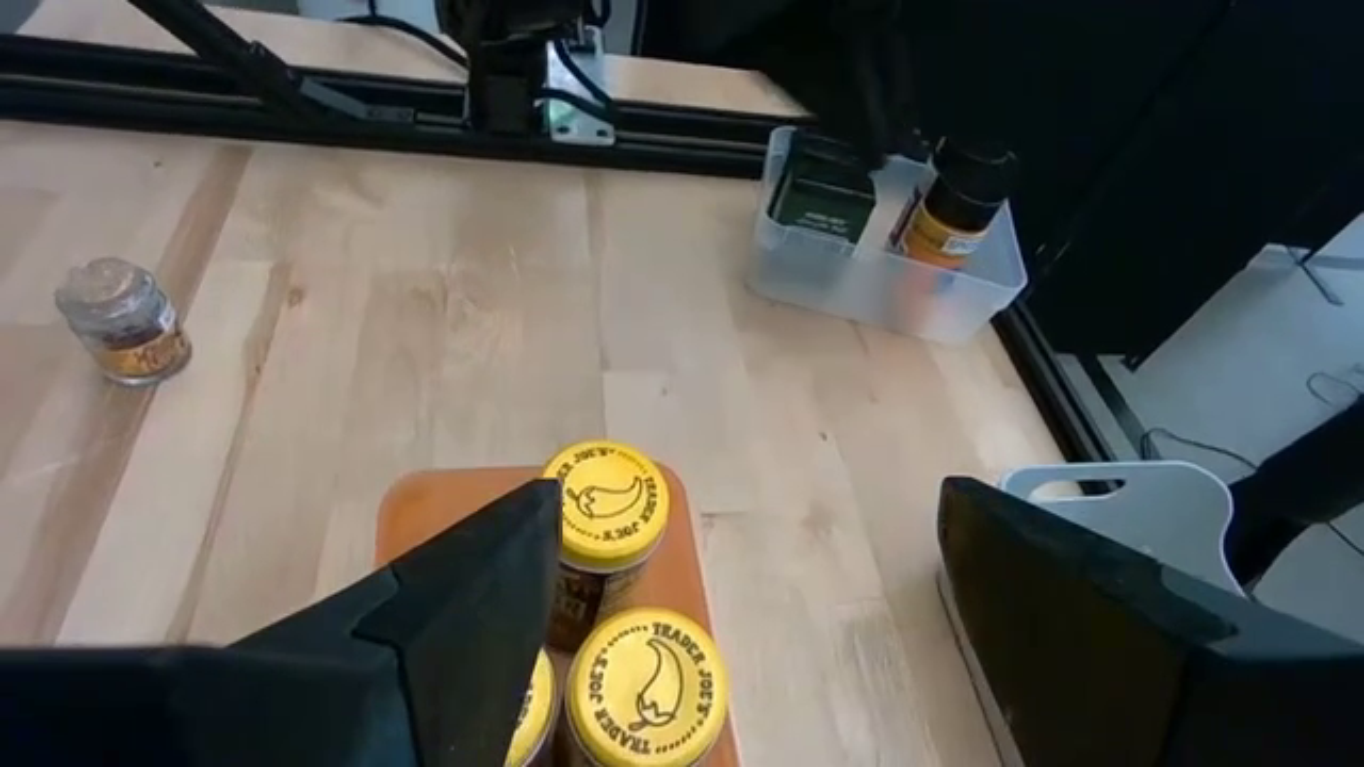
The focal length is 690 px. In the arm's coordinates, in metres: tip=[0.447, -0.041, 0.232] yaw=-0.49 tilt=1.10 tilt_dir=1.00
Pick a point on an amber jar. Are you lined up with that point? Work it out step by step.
Amber jar: at (953, 197)
Where the gripper would land, going straight down: (659, 734)
Offset right in the image ≈ 0.187 m
Offset up in the image ≈ 0.336 m
Image right, in the arm's axes = (cos(yaw), sin(yaw)) = (cos(-0.49), sin(-0.49)) = (0.882, -0.471)
Image up, in the arm's axes = (-sin(yaw), cos(yaw)) = (0.471, 0.882)
Move = offset right × image right + offset up × image up = 0.187 × (0.882, -0.471) + 0.336 × (0.471, 0.882) = (0.323, 0.208) m
Target = tip + move = (0.447, -0.041) + (0.323, 0.208) = (0.770, 0.167) m
Distance to move = √(0.323² + 0.208²) = 0.384 m
Lined up (within 0.02 m)? 0.384 ≥ 0.02, so no
